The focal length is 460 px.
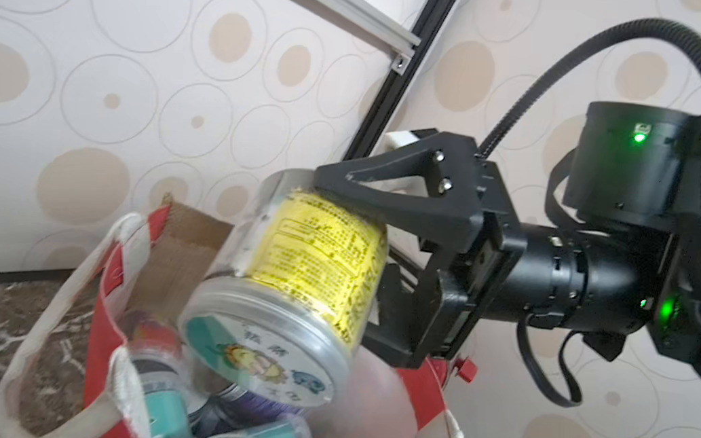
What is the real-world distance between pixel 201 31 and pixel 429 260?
43.3 centimetres

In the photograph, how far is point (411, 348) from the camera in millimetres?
266

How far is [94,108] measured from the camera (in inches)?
20.67

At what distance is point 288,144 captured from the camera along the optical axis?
75.7cm

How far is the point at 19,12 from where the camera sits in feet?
1.413

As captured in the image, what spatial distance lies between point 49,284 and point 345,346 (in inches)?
19.78

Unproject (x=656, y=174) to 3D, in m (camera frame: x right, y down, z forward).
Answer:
(0.160, -0.021, 0.239)

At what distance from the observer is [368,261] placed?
0.221 m

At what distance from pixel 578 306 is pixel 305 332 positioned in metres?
0.161

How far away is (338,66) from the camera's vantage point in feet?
2.384

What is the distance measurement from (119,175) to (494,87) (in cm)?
55.7

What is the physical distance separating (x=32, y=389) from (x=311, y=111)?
50.7 centimetres

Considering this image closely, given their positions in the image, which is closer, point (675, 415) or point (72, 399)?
point (72, 399)

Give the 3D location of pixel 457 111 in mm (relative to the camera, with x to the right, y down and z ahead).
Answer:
(176, -164, 761)

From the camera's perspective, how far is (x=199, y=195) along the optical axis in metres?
0.697

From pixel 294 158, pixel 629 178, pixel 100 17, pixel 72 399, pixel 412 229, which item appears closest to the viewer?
pixel 412 229

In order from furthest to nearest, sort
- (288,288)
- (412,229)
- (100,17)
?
(100,17)
(412,229)
(288,288)

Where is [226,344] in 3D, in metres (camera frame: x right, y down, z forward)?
(-0.057, 0.054, 0.207)

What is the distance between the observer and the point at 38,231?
22.00 inches

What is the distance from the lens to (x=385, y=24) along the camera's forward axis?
691mm

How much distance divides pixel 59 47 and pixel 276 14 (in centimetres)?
25.4

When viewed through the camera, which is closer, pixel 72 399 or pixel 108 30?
pixel 72 399

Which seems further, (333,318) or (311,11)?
(311,11)
